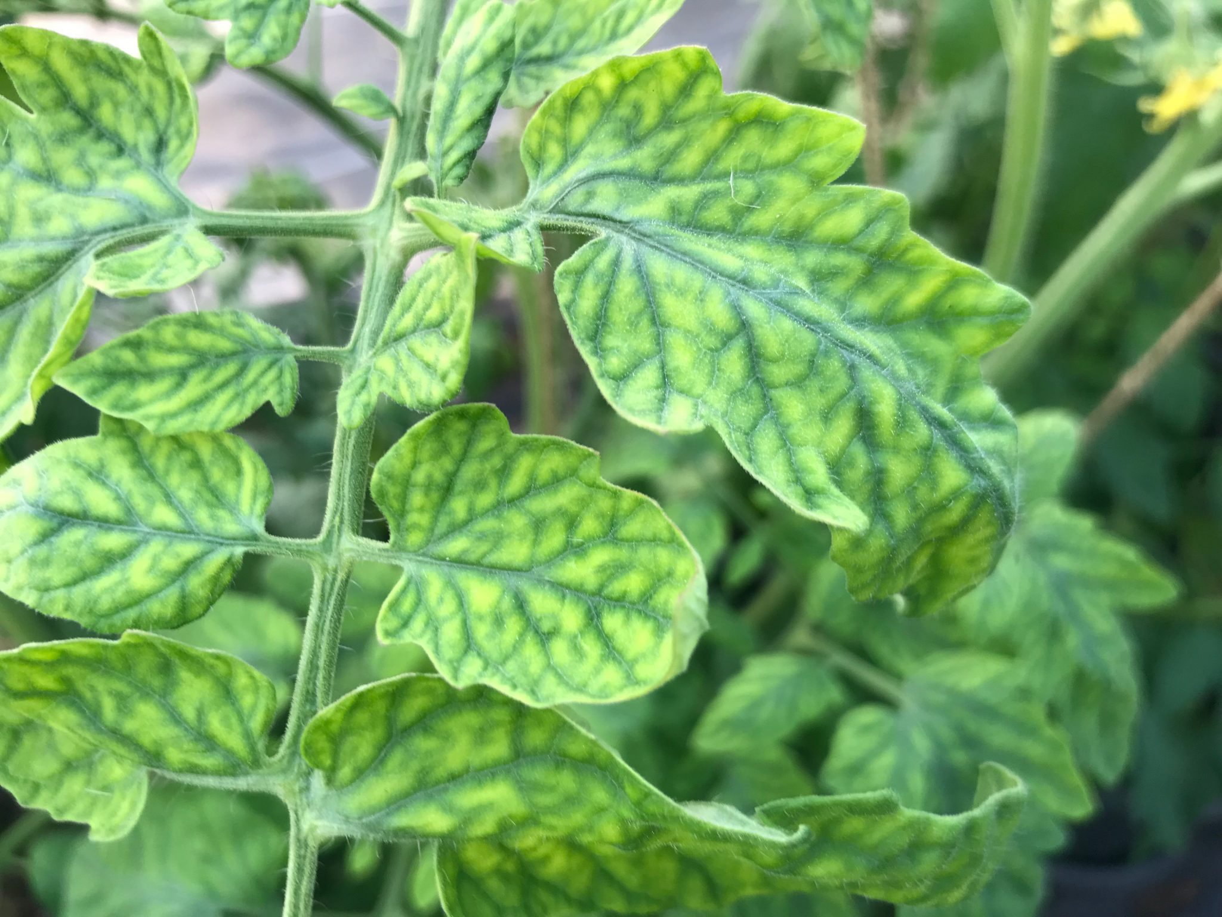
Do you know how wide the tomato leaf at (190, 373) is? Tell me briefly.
The width of the tomato leaf at (190, 373) is 0.6 inches.
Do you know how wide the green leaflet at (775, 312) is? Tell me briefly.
The width of the green leaflet at (775, 312) is 1.8 inches.
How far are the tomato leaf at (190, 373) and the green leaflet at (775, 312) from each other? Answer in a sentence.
The estimated distance from the green leaflet at (775, 312) to the tomato leaf at (190, 373) is 3.2 inches.
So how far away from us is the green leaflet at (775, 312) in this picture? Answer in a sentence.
The green leaflet at (775, 312) lies at roughly 8.1 inches from the camera.
